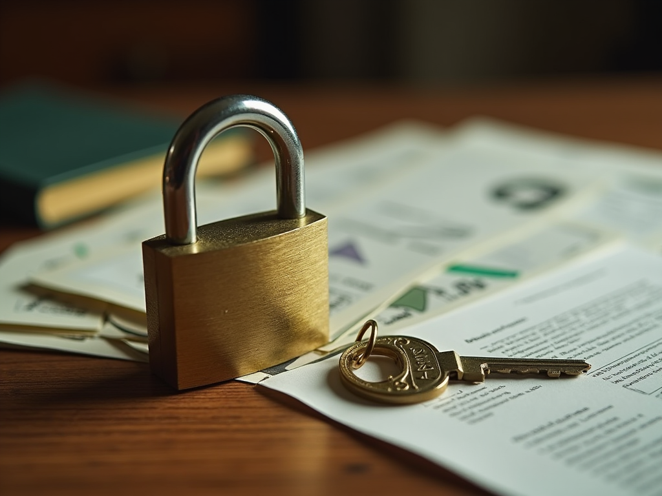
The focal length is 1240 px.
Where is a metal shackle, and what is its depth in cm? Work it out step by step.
Position in the image: (200, 139)
Edges: (163, 194), (293, 126)
Size in pixels = √((293 − 163)² + (194 − 126)²) = 147 px
Actual size ≈ 3.7 cm
Distance from the camera = focal length × actual size ÷ size in pixels = 1240 × 3.7 ÷ 147 = 31.2 cm
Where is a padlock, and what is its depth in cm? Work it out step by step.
Position in the image: (233, 262)
Edges: (224, 379), (249, 97)
Size in pixels = √((249 − 224)² + (379 − 97)²) = 283 px
Actual size ≈ 7.4 cm
Distance from the camera = focal length × actual size ÷ size in pixels = 1240 × 7.4 ÷ 283 = 32.4 cm
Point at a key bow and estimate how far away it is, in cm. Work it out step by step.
Position in the image: (410, 376)
Edges: (339, 366), (447, 374)
Size in pixels = √((447 − 339)² + (374 − 366)²) = 108 px
Actual size ≈ 2.8 cm
Distance from the camera = focal length × actual size ÷ size in pixels = 1240 × 2.8 ÷ 108 = 32.1 cm
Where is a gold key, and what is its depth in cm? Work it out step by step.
Position in the image: (433, 367)
Edges: (339, 365), (589, 367)
Size in pixels = √((589 − 339)² + (367 − 365)²) = 250 px
Actual size ≈ 6.6 cm
Distance from the camera = focal length × actual size ÷ size in pixels = 1240 × 6.6 ÷ 250 = 32.7 cm
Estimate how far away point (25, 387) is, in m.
0.334
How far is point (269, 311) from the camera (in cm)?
32.9
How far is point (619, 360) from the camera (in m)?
0.338
